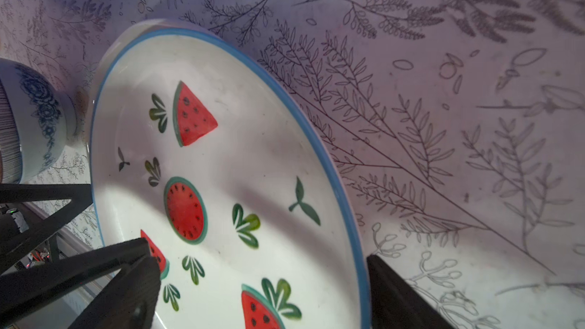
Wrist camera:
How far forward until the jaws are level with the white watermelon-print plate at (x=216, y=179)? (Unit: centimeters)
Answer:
5 cm
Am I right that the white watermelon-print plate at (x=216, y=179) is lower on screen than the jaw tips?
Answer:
no
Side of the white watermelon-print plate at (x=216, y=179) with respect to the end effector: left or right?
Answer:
left
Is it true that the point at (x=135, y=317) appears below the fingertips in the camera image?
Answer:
yes
